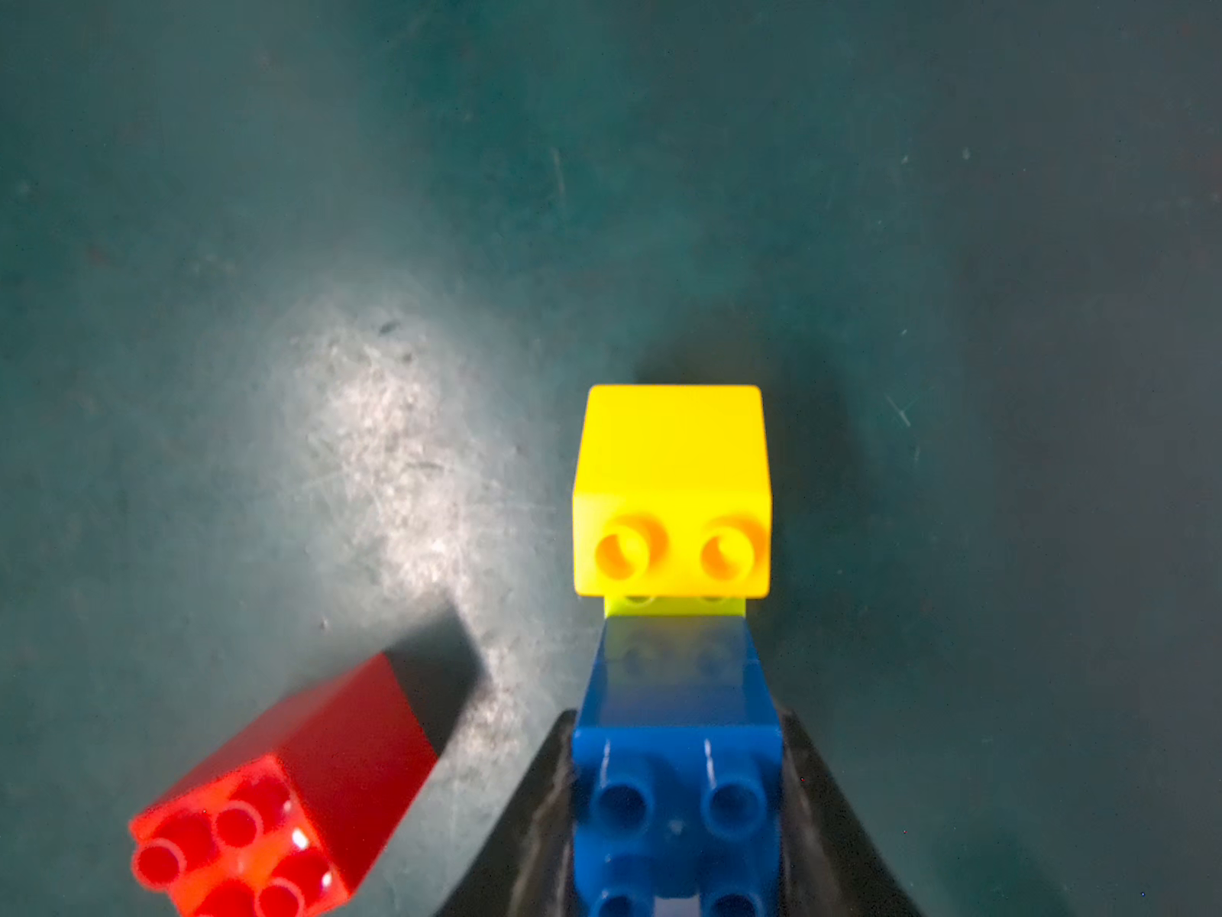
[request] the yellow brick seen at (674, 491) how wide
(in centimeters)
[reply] 3.5
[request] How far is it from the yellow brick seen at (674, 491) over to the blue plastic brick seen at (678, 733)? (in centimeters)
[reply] 3.6
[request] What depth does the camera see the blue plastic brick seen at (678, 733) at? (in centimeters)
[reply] 7.6
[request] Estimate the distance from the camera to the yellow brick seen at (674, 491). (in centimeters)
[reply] 9.1
